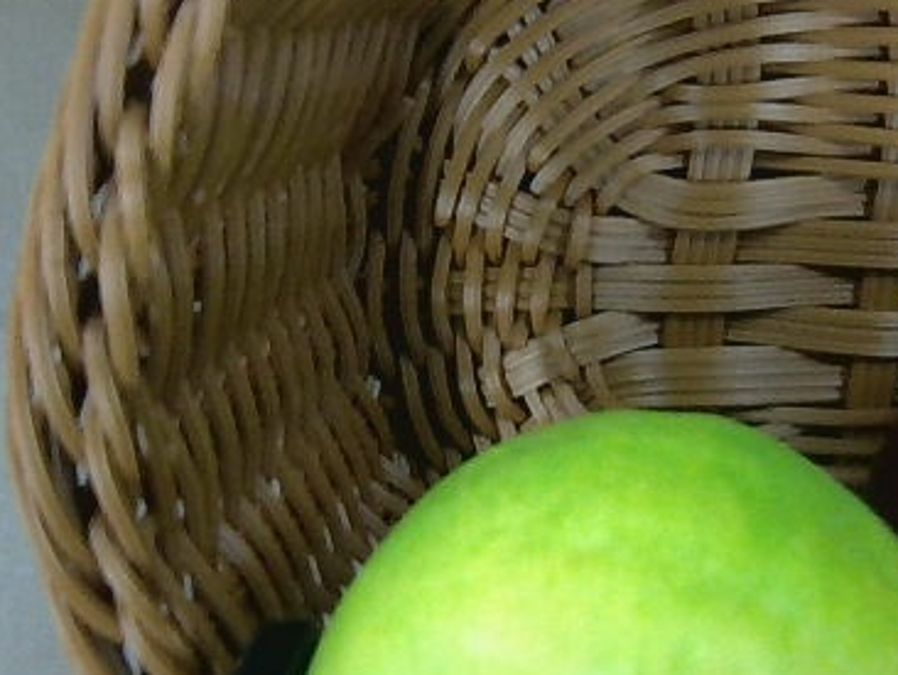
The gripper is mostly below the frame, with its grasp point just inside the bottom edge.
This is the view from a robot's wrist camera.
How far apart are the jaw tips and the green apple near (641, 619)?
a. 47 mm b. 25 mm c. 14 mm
a
